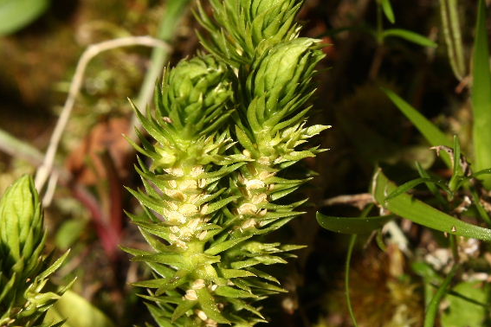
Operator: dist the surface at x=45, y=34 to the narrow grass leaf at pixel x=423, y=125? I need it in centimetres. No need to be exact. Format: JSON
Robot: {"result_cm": 11}
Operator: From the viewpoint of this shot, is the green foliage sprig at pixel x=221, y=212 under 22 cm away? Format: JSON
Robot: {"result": true}
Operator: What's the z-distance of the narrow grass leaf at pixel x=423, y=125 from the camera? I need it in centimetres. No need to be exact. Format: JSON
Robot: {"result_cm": 17}
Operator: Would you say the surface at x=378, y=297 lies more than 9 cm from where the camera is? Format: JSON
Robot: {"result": true}
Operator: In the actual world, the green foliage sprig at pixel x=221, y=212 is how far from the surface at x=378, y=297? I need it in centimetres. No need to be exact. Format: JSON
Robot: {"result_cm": 4}
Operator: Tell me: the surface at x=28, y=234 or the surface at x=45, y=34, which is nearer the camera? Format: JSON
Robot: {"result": "surface at x=28, y=234"}
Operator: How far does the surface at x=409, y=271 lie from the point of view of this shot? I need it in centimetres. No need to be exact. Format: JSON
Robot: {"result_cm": 19}
